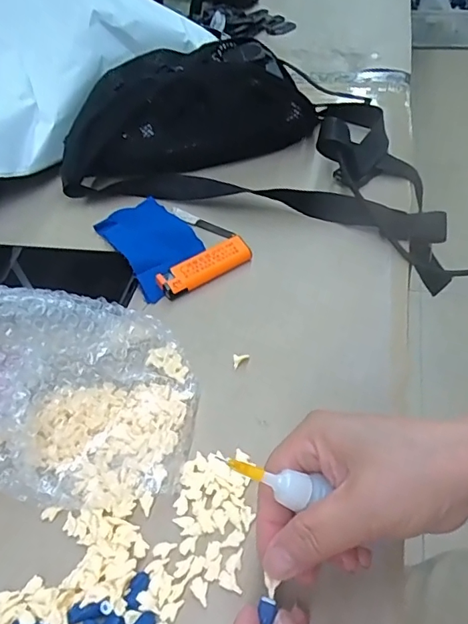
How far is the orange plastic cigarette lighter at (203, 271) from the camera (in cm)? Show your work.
Opposite edges: (161, 289), (247, 245)
Physical size ≈ 8.0 cm
Size in pixels = √((247 - 161)² + (289 - 245)²) = 97 px
Focal length ≈ 490 px
Depth = focal length · physical size / size in pixels = 490 · 8.0 / 97 = 40.4 cm
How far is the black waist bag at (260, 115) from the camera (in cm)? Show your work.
Opposite edges: (72, 125), (447, 225)
Physical size ≈ 38.0 cm
Size in pixels = √((447 - 72)² + (225 - 125)²) = 388 px
Depth = focal length · physical size / size in pixels = 490 · 38.0 / 388 = 48.0 cm
